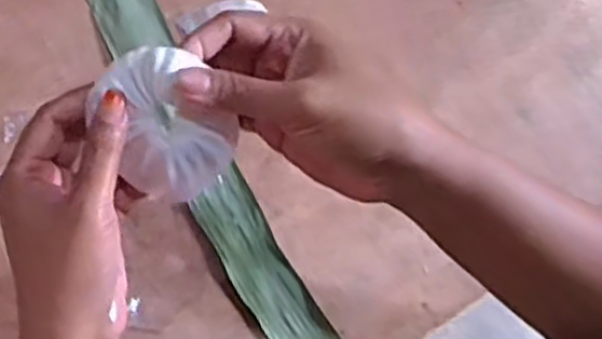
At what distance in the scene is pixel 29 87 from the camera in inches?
23.91

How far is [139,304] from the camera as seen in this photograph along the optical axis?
561 mm

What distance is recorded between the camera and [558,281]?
0.434 m

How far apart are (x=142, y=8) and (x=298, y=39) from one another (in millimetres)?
277

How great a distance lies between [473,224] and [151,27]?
1.083ft

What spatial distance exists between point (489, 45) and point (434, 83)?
0.200 feet

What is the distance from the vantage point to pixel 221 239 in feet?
1.929

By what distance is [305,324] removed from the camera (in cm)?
57.7

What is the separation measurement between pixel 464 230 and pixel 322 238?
0.615ft

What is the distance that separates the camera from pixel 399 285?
1.956ft

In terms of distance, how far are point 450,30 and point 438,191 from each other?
29.8 centimetres

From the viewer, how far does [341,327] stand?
0.581 meters

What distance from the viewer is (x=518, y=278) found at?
44.0cm

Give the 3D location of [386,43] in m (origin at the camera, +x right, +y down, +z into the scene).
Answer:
(0.067, -0.100, 0.660)

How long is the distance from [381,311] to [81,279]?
0.274m

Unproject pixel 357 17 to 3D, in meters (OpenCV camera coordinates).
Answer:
(0.044, -0.122, 0.664)

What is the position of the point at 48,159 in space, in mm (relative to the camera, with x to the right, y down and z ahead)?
(-123, -5, 389)

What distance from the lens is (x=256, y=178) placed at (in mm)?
610
